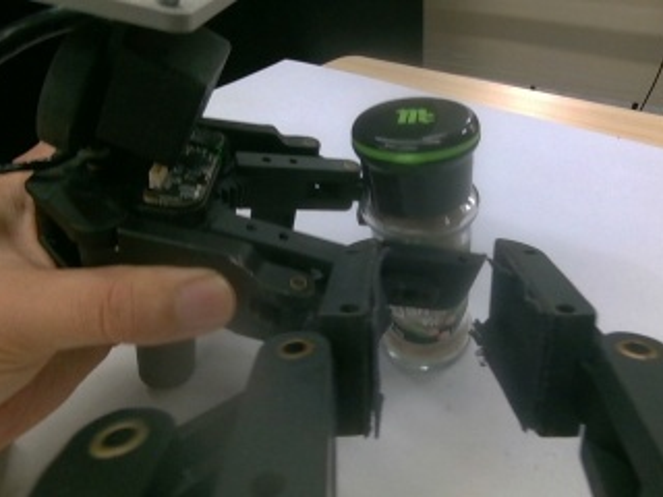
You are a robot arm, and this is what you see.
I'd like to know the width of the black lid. 1.3 inches, roughly.
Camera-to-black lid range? 5.4 inches or so.
